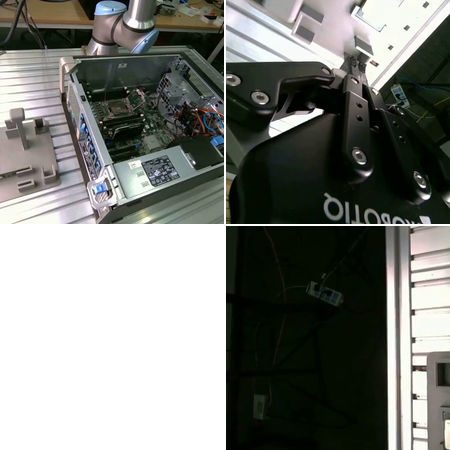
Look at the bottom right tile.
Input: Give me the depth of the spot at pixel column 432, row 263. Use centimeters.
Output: Depth: 32.5 cm.
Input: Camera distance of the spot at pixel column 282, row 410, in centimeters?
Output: Looks like 132.4 cm.
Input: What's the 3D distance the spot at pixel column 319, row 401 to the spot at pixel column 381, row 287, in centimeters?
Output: Roughly 61.5 cm.
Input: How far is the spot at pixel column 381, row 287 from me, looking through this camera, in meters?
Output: 1.152 m or so.
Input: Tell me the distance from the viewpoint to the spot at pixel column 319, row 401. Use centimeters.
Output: Around 123.3 cm.
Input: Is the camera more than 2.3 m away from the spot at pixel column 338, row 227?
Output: no
